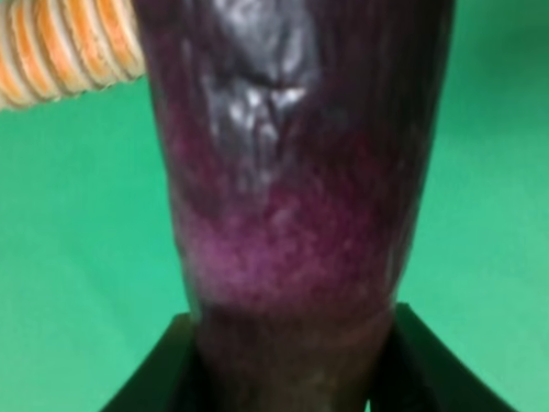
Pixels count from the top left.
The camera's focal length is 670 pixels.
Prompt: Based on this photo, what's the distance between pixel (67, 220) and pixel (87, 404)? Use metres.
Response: Just about 0.104 m.

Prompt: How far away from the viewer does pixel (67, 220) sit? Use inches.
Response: 15.2 in from the camera.

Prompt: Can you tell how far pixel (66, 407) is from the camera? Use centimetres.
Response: Estimated at 37.9 cm.

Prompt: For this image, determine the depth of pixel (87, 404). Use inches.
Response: The depth is 14.8 in.

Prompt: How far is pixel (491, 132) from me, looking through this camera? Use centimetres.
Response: About 33.7 cm from the camera.

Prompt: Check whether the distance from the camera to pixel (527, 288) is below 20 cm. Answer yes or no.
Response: No

